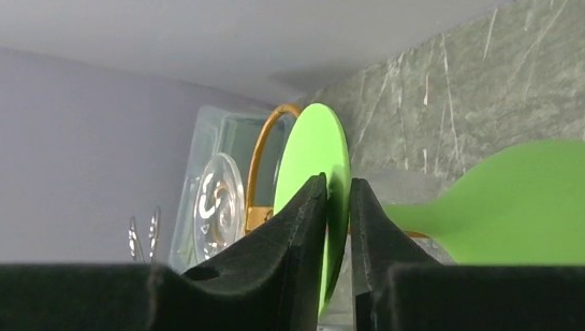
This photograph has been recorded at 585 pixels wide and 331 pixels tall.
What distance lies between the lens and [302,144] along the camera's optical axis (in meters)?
0.179

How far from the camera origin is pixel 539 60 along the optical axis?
464 mm

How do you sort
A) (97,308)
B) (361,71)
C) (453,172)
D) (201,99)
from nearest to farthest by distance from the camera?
(97,308) → (453,172) → (361,71) → (201,99)

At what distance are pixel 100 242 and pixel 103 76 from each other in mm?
319

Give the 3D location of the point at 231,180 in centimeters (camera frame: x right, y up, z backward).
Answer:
(-3.2, -0.7, -26.0)

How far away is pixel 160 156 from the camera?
3.283ft

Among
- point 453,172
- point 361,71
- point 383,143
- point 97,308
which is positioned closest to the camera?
point 97,308

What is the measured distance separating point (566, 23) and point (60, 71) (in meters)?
0.872

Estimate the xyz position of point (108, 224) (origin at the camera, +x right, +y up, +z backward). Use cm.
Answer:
(-34.5, -10.9, -95.4)

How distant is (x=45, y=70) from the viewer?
3.026ft

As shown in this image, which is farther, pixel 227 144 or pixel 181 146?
pixel 181 146

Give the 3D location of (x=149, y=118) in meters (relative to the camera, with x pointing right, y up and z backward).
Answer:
(-0.288, 0.098, -0.997)

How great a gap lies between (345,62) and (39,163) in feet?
1.921

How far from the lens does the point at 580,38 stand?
0.423 m

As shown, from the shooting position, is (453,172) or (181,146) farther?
(181,146)

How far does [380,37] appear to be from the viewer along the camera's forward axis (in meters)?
0.655

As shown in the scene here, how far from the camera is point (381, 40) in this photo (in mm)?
665

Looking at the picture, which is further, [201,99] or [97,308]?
[201,99]

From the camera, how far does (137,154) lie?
982 mm

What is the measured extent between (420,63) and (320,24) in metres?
0.154

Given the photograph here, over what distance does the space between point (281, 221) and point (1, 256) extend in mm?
929

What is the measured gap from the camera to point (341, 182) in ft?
0.459

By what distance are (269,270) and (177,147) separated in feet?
3.177
